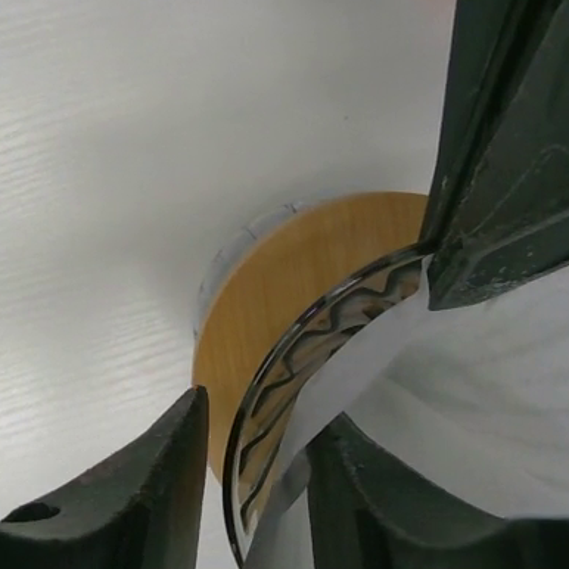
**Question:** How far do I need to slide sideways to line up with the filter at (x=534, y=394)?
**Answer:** It comes to 2.7 in right.

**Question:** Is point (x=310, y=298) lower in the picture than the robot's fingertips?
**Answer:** No.

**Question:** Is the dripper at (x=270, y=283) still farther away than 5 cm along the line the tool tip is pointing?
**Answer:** No.

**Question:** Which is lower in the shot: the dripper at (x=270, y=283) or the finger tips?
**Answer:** The finger tips are lower in the shot.

